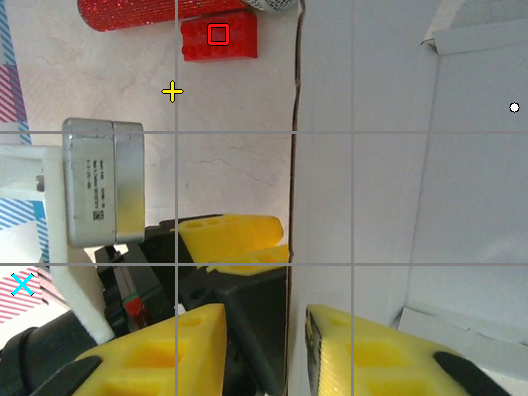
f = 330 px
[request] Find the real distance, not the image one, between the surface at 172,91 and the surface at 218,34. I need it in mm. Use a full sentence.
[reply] Between the surface at 172,91 and the surface at 218,34, the distance is 89 millimetres.
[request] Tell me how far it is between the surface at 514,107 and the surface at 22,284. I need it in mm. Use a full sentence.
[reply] The 3D distance between the surface at 514,107 and the surface at 22,284 comes to 742 millimetres.
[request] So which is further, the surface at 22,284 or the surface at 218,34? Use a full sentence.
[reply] Of the pair the surface at 22,284 and the surface at 218,34, the one farther out is the surface at 22,284.
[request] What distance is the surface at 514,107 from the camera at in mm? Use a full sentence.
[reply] From the viewpoint of this photo, the surface at 514,107 is 188 millimetres away.
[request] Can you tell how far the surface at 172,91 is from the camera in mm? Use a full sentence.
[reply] In camera coordinates, the surface at 172,91 has a depth of 320 millimetres.
